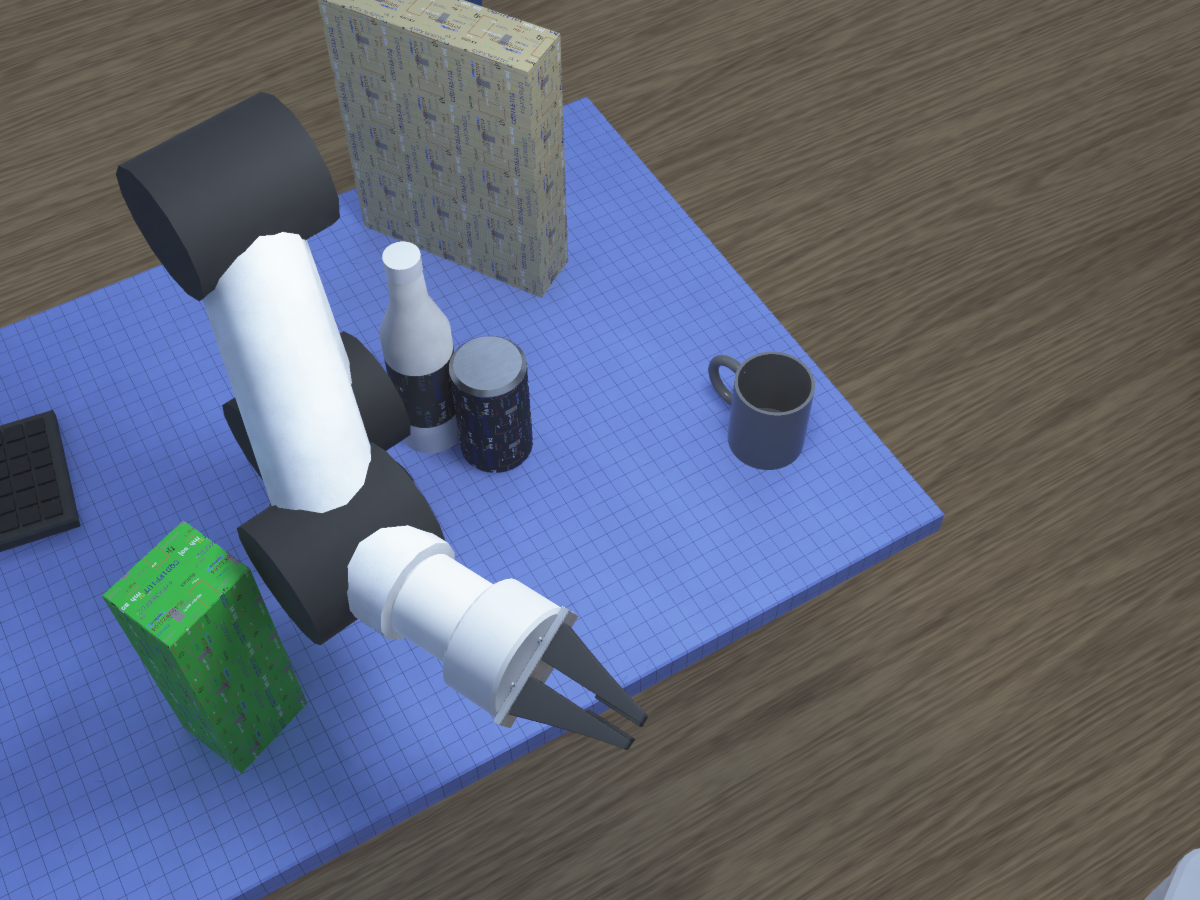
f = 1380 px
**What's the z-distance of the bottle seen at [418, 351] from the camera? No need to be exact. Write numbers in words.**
Four feet

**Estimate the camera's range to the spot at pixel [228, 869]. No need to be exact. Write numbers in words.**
Three feet

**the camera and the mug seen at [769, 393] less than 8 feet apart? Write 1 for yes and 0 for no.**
1

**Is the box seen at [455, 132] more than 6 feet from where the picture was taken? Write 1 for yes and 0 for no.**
0

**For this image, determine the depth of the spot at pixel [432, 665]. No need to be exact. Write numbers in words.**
Four feet

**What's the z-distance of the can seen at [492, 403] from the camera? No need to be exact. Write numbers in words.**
Four feet

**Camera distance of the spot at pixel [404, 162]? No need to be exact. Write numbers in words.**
Four feet

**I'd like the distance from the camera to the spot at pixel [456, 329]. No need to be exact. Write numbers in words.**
Four feet

